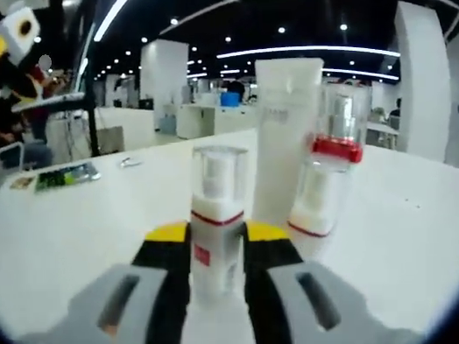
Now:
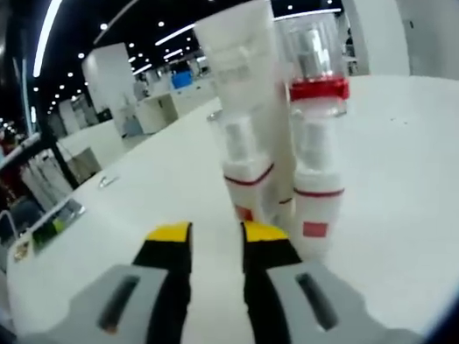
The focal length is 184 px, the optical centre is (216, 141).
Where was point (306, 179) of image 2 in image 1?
[299, 216]
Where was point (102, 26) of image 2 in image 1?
[172, 21]
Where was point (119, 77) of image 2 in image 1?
[173, 74]
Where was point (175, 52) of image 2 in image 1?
[232, 70]
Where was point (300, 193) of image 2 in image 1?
[291, 226]
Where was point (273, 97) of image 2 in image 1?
[299, 144]
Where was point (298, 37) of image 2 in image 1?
[334, 101]
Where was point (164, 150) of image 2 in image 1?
[191, 156]
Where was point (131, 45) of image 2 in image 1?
[194, 49]
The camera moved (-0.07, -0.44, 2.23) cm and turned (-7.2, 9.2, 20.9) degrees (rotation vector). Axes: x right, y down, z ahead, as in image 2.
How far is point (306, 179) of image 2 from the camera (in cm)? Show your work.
Match in image 1: (299, 216)
Lens distortion: too large to triangulate
Depth by eye ≈ 7.9 cm
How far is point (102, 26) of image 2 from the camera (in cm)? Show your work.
Match in image 1: (172, 21)
Lens distortion: too large to triangulate
Depth by eye ≈ 260.6 cm
